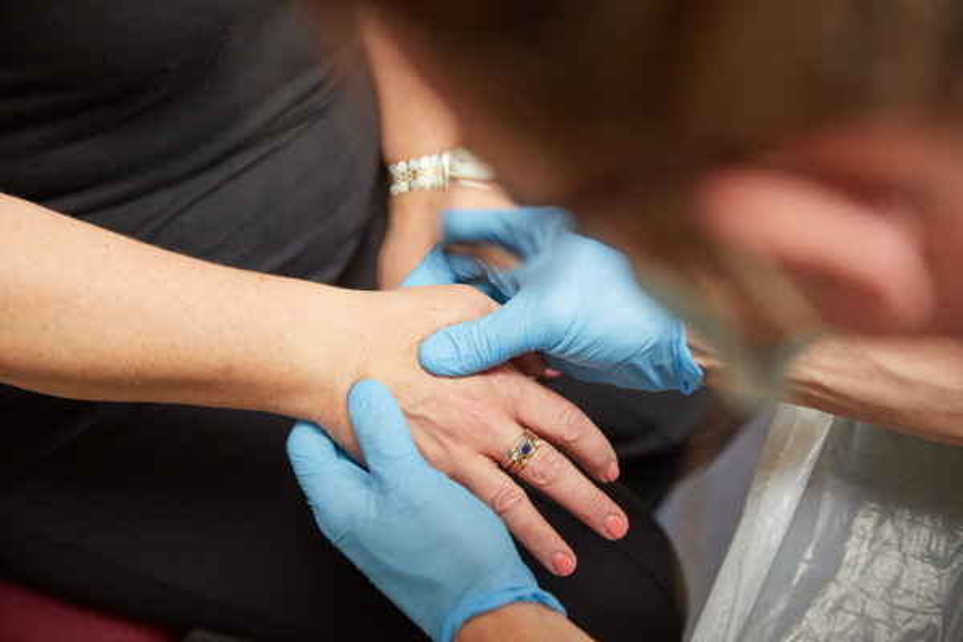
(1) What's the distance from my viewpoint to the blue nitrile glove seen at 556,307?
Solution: 48.7cm
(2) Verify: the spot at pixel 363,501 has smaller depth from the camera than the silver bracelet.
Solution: yes
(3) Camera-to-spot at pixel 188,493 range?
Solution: 50.8cm
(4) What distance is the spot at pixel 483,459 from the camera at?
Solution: 49.6cm
